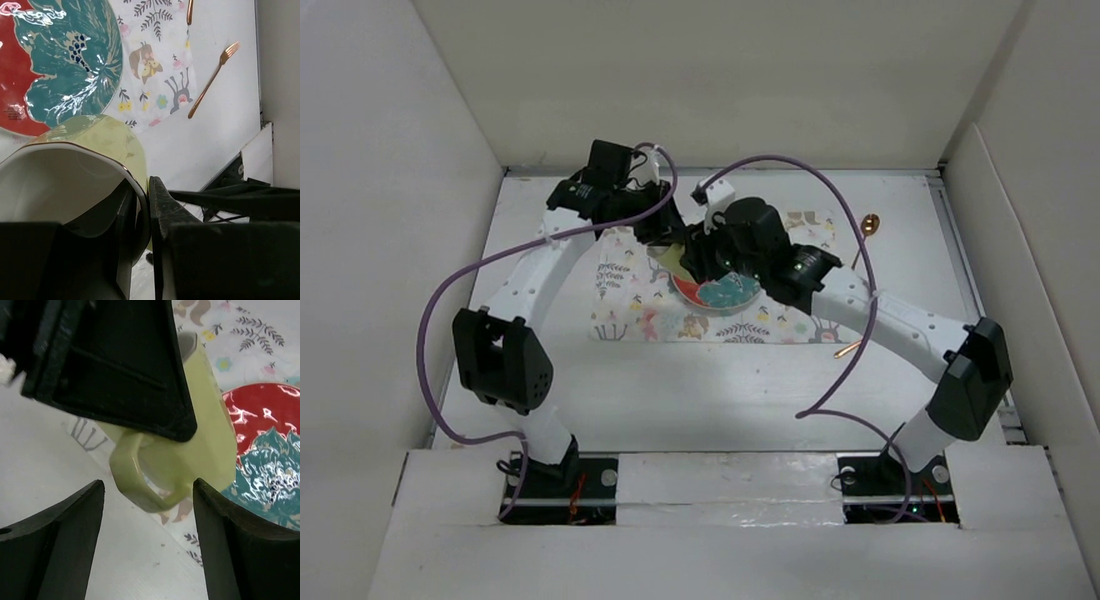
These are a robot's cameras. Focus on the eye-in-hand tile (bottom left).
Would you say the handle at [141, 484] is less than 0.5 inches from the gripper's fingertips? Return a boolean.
false
